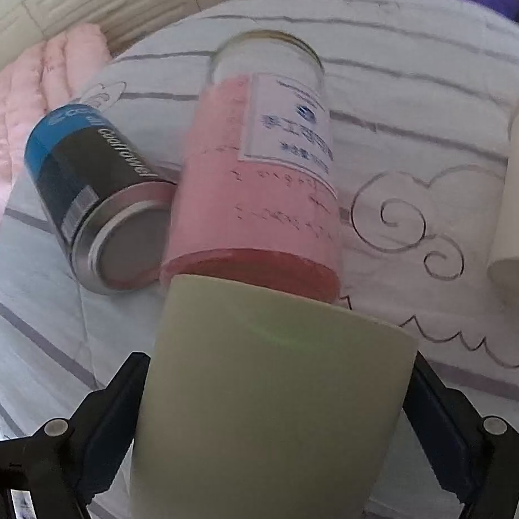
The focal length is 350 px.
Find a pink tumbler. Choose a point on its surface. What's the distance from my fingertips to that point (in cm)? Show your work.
Where the fingertips would meet: at (272, 353), depth ≈ 13.1 cm
Pink tumbler: at (256, 211), depth ≈ 10.2 cm
Ahead = object depth - fingertip depth = 10.2 - 13.1 = -2.9 cm
Right of the fingertips ≈ -0.5 cm
Down from the fingertips ≈ -5.0 cm
Distance = sqrt(ahead^2 + right^2 + down^2) = sqrt((-2.9)^2 + (-0.5)^2 + (-5.0)^2) = 5.8 cm
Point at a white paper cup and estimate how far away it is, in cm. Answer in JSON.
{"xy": [272, 405], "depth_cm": 6.9}
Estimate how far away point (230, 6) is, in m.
0.29
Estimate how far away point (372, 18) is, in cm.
24.1
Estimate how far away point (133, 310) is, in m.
0.17
